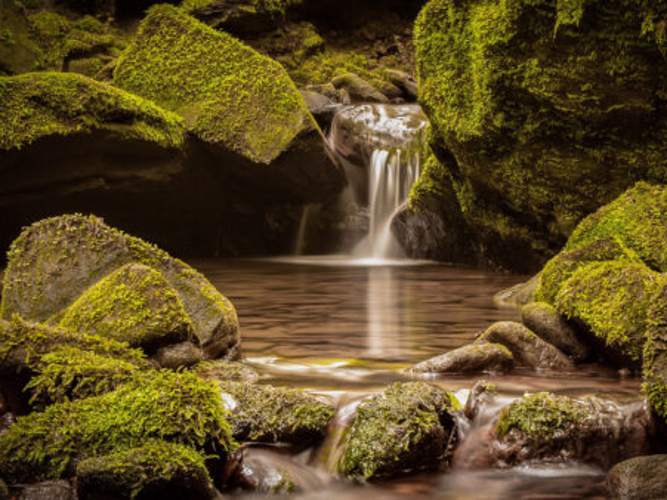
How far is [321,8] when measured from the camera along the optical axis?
24448 millimetres

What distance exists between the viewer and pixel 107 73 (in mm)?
17705

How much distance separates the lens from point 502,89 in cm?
907

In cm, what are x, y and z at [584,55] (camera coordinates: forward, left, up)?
(801, -295, 228)

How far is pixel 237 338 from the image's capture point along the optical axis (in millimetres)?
5126

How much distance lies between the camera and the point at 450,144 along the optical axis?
34.1 ft

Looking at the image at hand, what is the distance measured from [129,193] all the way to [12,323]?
10.2 m

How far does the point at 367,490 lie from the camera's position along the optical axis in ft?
10.2

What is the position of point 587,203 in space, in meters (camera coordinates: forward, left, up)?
(9.19, -3.43, 0.63)

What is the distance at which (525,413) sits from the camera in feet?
11.3

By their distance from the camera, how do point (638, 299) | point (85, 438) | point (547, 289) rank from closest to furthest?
1. point (85, 438)
2. point (638, 299)
3. point (547, 289)

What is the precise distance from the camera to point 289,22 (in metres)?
23.5

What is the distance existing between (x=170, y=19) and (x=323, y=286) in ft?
25.1

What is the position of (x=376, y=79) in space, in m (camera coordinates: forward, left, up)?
(21.13, -1.32, 5.22)

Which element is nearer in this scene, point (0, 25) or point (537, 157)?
point (537, 157)

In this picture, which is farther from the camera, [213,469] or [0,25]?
[0,25]

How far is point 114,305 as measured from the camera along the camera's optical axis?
14.3 ft

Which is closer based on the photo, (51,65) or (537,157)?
(537,157)

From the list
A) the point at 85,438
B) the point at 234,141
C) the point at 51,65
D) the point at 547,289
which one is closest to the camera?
the point at 85,438

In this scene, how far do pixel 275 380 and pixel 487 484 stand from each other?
1.66m

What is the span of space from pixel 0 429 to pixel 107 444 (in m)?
1.01

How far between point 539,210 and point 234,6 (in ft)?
49.6

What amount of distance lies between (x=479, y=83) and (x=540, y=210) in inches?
79.2
